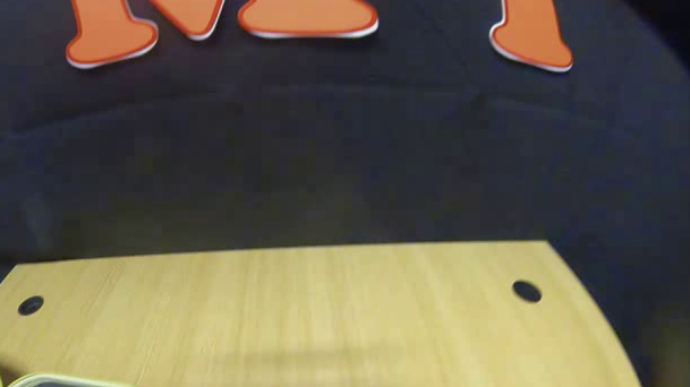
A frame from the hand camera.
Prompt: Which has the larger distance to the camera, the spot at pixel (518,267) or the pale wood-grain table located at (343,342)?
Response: spot at pixel (518,267)

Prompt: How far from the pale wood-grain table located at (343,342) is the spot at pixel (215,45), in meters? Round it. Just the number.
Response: 0.43

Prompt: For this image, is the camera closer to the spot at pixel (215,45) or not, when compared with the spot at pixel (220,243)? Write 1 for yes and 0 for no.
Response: 1

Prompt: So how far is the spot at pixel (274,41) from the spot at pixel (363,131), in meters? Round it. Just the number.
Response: 0.18

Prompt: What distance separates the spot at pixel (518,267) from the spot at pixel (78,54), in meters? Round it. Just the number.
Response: 0.75

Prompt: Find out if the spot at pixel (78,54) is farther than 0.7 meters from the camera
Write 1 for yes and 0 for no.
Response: 0

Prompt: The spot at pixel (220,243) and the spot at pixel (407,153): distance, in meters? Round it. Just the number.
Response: 0.34

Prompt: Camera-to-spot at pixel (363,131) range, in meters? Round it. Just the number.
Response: 0.50

